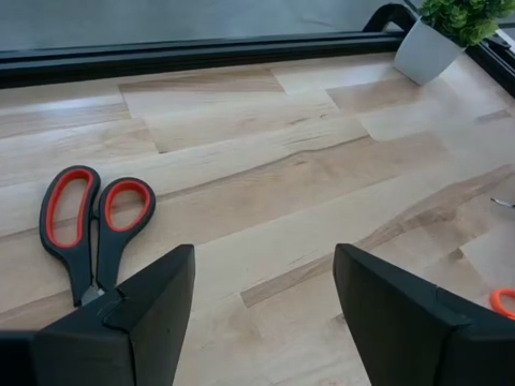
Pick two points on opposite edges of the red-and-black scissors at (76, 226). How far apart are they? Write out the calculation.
True size ≈ 6.3 cm
Endpoints: (41, 208), (123, 251)
Size in pixels = sqrt((123 - 41)^2 + (251 - 208)^2) = 93 px
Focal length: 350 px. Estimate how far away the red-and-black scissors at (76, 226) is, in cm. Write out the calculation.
Depth = focal length * true size / size in pixels = 350 * 6.3 / 93 = 23.7 cm
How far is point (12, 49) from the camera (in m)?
0.32
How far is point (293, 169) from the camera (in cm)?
32.8
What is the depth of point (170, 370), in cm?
8.1
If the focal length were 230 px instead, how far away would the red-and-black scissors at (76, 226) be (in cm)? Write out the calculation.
Depth = focal length * true size / size in pixels = 230 * 6.3 / 93 = 15.6 cm
